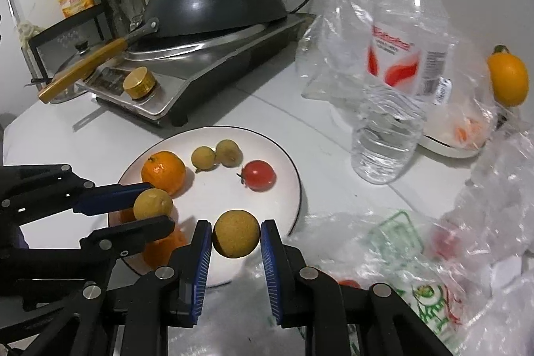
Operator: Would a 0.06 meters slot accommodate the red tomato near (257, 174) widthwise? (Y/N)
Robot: Y
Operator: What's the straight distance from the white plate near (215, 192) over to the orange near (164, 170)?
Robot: about 0.054 meters
